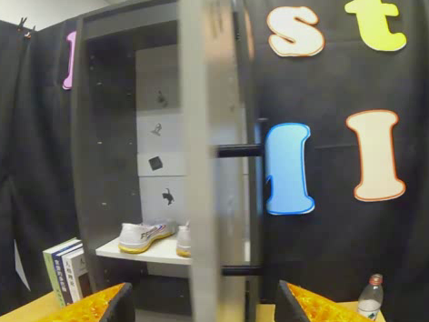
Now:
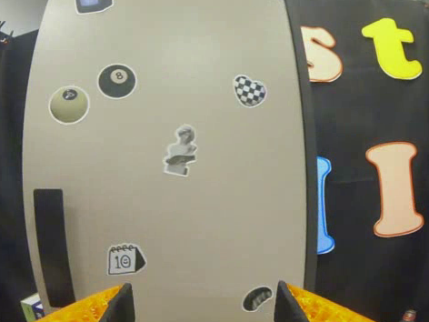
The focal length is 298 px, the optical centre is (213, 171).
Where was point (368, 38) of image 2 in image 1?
[351, 14]
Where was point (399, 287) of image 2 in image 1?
[380, 254]
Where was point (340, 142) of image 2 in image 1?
[320, 109]
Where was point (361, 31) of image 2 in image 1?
[344, 7]
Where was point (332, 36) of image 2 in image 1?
[314, 14]
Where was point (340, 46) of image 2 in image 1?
[322, 23]
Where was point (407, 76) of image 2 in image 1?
[391, 48]
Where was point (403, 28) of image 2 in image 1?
[387, 3]
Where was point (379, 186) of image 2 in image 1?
[359, 152]
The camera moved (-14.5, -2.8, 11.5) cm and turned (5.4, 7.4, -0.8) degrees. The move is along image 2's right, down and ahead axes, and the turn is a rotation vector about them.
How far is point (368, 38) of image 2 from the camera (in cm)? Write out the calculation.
In image 1: (351, 14)
Lens distortion: too large to triangulate
Estimated depth ≈ 80.2 cm
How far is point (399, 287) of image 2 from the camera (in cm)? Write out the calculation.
In image 1: (380, 254)
Lens distortion: too large to triangulate
Estimated depth ≈ 71.2 cm
